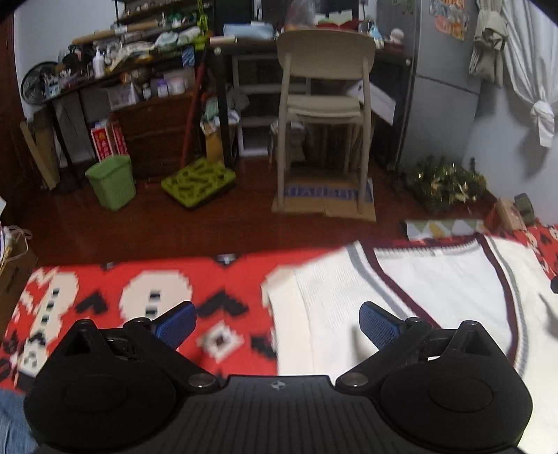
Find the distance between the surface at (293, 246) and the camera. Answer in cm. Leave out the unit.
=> 98.7
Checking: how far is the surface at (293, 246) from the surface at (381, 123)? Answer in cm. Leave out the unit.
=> 94.2
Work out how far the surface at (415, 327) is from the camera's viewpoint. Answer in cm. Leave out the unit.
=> 8.8
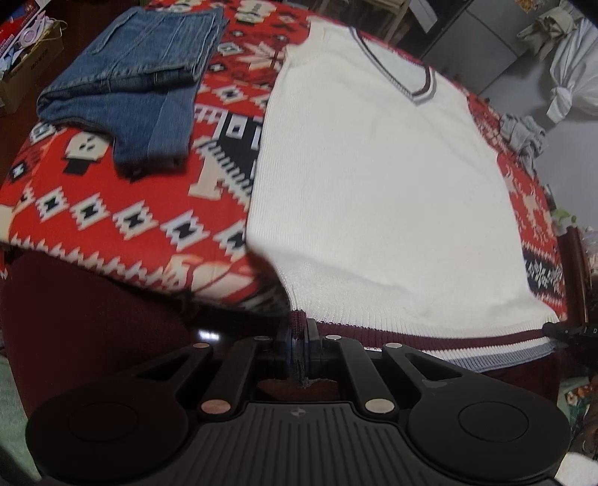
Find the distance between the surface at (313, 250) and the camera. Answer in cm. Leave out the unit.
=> 22.4
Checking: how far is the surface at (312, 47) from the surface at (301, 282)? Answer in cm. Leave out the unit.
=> 35.8
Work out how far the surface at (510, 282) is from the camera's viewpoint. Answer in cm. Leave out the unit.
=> 31.9
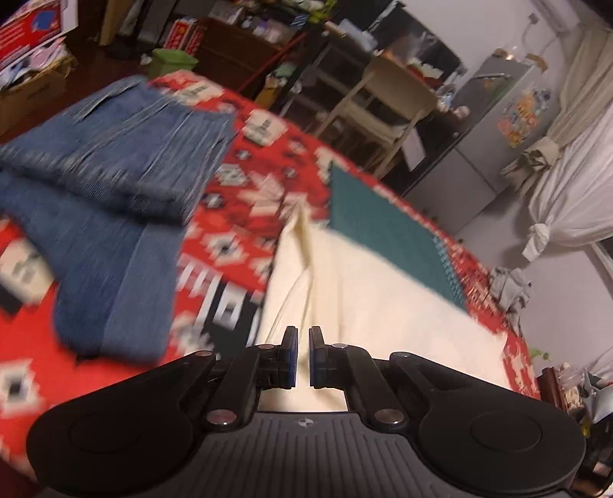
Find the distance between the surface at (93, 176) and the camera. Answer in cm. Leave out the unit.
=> 14.6
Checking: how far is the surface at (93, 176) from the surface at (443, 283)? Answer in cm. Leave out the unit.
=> 48.1
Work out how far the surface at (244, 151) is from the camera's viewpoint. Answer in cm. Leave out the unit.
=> 33.0
